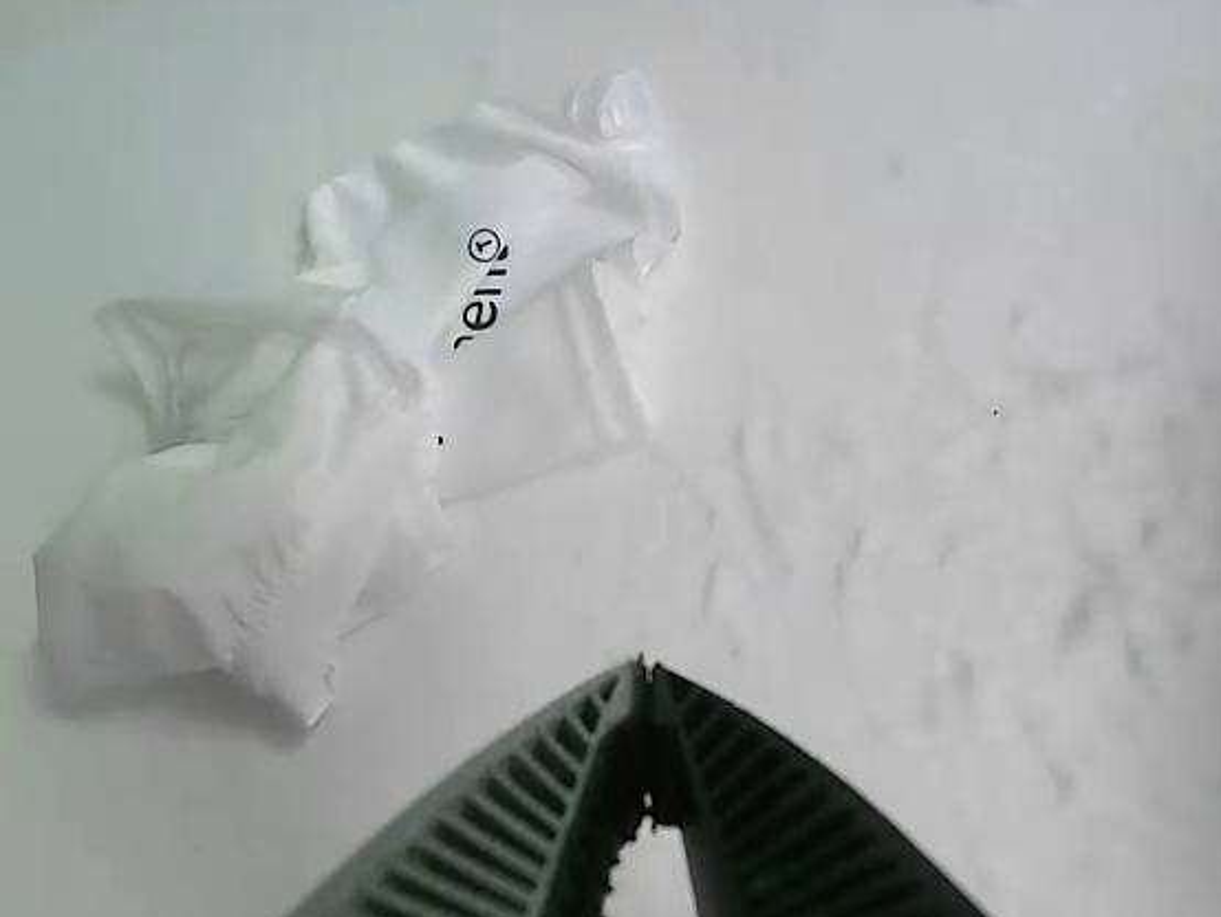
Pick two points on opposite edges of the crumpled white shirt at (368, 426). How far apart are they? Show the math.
Physical size ≈ 22.6 cm
Edge pixels: (39, 612), (665, 260)
Size in pixels = √((665 − 39)² + (612 − 260)²) = 718 px
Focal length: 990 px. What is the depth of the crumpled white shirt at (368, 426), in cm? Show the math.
Distance from the camera = focal length × physical size / size in pixels = 990 × 22.6 / 718 = 31.2 cm
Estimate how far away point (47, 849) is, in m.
0.325
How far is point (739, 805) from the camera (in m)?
0.104
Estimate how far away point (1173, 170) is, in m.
0.330
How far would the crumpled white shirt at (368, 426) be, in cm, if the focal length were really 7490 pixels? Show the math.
Distance from the camera = focal length × physical size / size in pixels = 7490 × 22.6 / 718 = 235.8 cm
